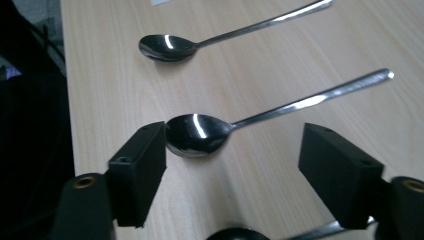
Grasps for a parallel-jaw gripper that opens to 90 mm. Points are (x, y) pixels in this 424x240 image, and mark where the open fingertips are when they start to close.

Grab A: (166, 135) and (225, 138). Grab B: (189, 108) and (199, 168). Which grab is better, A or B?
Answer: B

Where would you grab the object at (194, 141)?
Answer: [[195, 104], [202, 171]]

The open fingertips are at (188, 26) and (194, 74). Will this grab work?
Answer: No

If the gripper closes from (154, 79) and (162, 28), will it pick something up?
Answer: Yes

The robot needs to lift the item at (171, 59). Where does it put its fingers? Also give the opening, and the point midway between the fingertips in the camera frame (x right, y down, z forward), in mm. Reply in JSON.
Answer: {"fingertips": [[169, 30], [169, 76]], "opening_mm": 53, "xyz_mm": [-39, -62, 199]}

